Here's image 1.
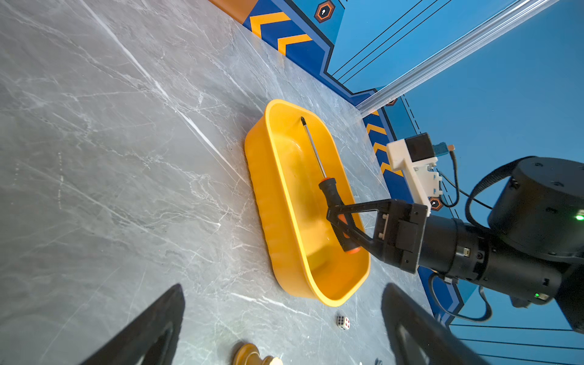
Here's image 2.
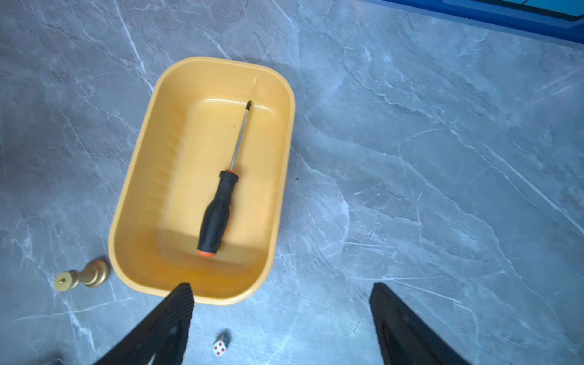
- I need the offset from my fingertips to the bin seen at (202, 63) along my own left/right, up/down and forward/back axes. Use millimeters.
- 97 mm to the left, 91 mm up, 217 mm forward.
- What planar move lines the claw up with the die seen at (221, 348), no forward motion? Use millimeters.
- 72 mm to the left, 178 mm down.
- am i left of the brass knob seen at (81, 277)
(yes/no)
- No.
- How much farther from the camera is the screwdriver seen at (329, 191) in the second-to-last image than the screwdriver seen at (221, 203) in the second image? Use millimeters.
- 38 mm.
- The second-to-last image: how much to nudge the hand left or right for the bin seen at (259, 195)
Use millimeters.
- 31 mm to the left.
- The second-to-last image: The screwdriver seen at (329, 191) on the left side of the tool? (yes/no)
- No.
